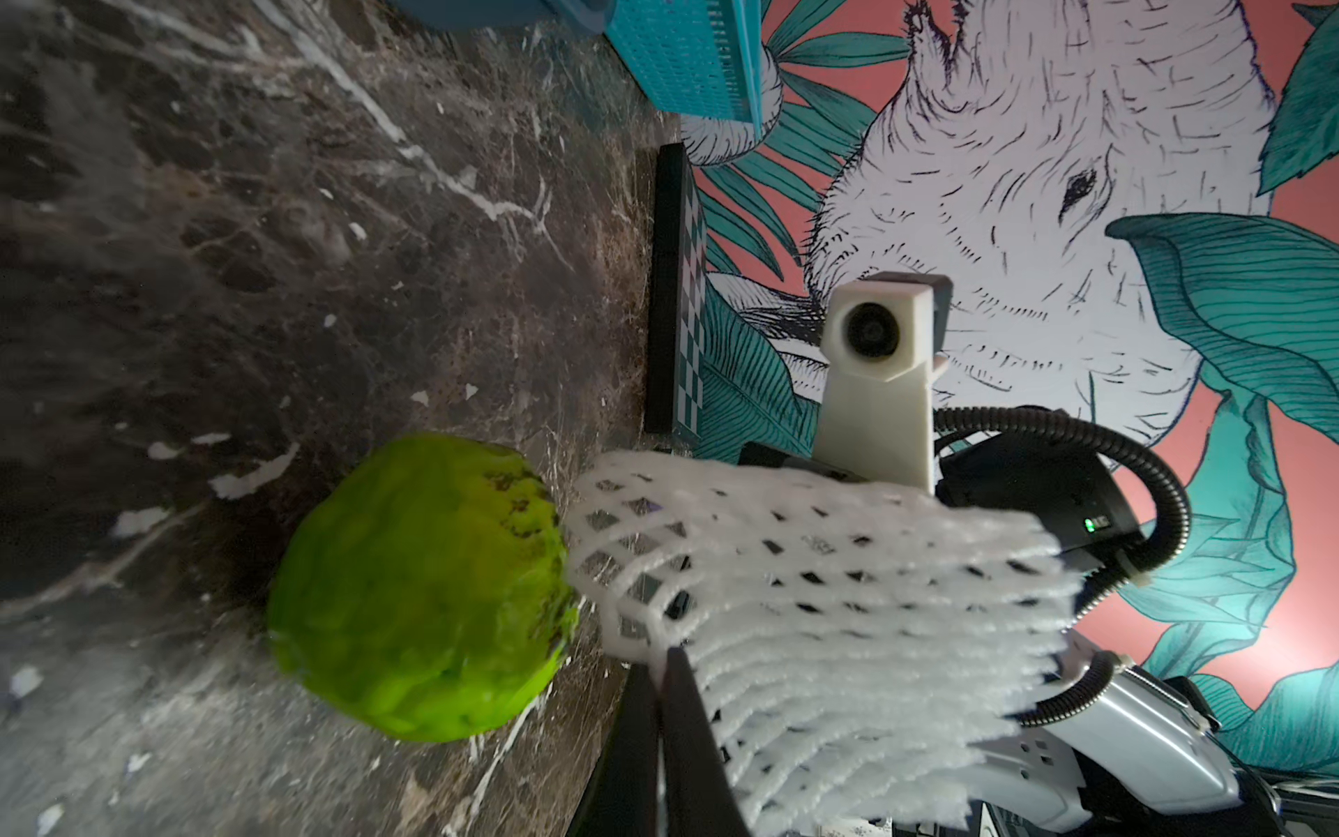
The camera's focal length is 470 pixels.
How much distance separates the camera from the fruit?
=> 101 mm
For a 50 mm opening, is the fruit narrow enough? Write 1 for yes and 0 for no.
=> 0
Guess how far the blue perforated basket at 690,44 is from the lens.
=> 324 mm
